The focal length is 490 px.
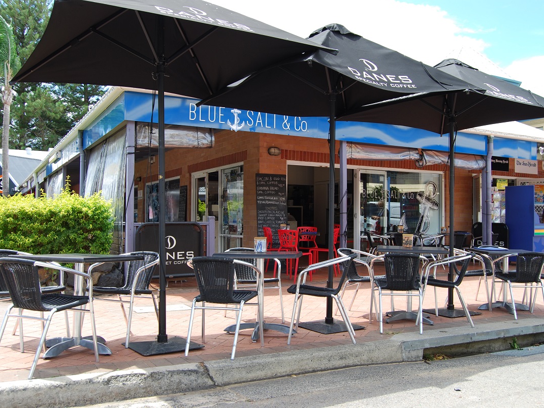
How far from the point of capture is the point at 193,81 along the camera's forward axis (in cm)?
538

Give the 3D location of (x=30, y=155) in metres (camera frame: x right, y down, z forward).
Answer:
(-14.90, -3.01, 30.20)

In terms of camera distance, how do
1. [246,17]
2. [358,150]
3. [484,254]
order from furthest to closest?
[358,150] > [484,254] > [246,17]

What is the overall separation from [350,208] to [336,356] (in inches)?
305

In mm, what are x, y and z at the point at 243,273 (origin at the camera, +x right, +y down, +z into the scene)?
(-330, 794, 5540)

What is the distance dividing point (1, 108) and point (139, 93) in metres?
31.6

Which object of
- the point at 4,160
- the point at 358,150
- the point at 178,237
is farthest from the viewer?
the point at 4,160

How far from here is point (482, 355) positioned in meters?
4.81

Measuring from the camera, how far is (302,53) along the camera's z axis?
14.9 feet

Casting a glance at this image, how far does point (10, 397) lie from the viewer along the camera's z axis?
10.5 feet

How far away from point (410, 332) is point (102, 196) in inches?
246

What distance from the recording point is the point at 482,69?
49.0 feet

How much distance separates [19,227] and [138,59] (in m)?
3.67

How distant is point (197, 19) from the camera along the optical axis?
11.2ft

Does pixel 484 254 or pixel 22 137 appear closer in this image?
pixel 484 254

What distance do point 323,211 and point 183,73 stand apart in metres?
10.2

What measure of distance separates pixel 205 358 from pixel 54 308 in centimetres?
124

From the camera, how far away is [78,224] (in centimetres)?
727

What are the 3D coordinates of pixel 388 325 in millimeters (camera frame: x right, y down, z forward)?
(1297, 1354, 5396)

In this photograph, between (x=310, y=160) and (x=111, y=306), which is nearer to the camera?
(x=111, y=306)

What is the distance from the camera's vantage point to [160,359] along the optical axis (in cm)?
394

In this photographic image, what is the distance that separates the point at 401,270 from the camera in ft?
16.5

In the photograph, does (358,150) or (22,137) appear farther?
(22,137)
